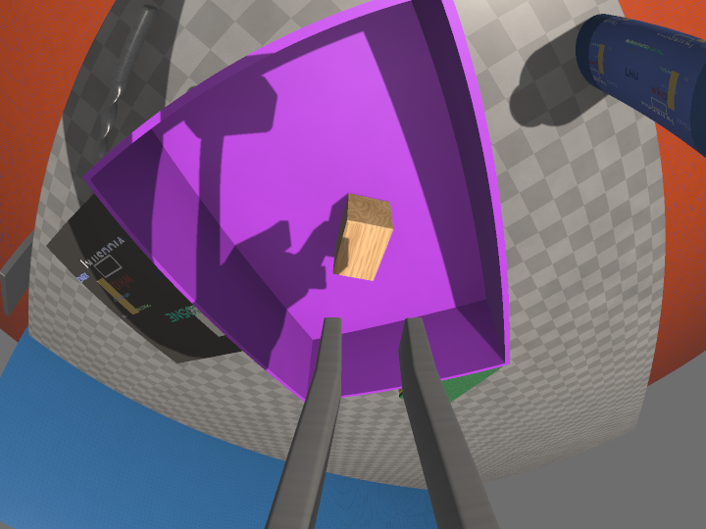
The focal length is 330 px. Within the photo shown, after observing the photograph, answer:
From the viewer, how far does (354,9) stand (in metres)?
0.088

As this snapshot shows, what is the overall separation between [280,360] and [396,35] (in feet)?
0.831

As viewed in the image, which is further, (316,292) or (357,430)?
(357,430)

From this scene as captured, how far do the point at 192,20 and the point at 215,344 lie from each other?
28.3 centimetres

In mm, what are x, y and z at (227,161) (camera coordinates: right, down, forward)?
(-83, -69, 201)

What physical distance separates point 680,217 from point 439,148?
1.948 m

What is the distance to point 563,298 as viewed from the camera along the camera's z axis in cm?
29.4

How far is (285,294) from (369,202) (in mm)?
124

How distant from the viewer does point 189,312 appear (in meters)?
0.273

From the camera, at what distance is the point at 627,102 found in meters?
0.121

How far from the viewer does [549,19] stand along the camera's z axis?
0.130 meters

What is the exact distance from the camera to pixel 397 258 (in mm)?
257

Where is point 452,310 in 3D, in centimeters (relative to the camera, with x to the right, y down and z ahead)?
(9.3, 4.3, 29.7)

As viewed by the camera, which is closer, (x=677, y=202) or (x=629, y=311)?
(x=629, y=311)

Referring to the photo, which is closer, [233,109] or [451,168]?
[233,109]

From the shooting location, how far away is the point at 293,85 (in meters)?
0.168

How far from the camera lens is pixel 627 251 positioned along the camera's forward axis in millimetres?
247

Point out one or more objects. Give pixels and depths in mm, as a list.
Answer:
- bottle (648, 72): 88 mm
- block (363, 237): 202 mm
- bin (288, 181): 213 mm
- book (134, 286): 252 mm
